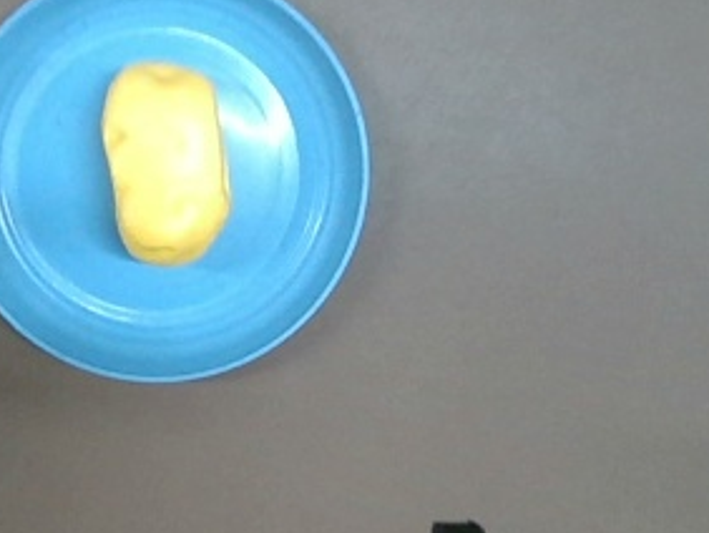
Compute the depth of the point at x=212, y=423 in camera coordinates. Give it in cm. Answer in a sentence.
The point at x=212, y=423 sits 48.4 centimeters from the camera.
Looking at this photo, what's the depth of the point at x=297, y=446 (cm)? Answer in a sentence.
The point at x=297, y=446 lies at roughly 49.2 centimeters from the camera.
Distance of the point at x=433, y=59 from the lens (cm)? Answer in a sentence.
The point at x=433, y=59 is at a depth of 47.7 centimeters.
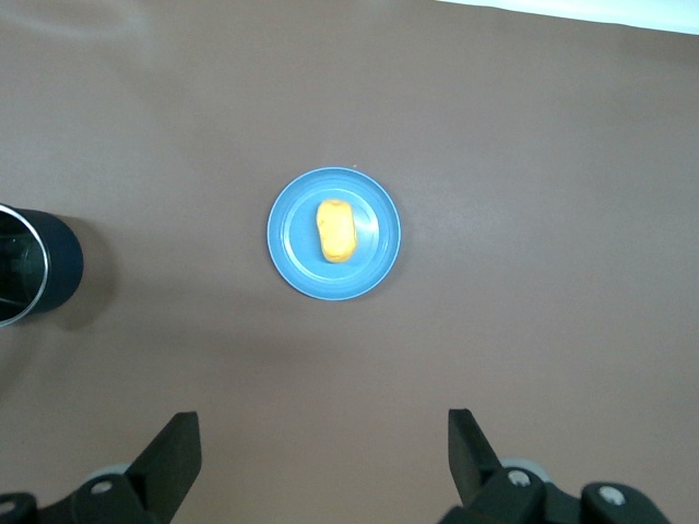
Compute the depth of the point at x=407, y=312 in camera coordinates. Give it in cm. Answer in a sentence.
The point at x=407, y=312 sits 65.3 centimeters from the camera.
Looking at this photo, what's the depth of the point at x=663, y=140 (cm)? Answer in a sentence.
The point at x=663, y=140 lies at roughly 64.1 centimeters from the camera.
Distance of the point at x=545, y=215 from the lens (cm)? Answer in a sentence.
The point at x=545, y=215 is at a depth of 64.6 centimeters.
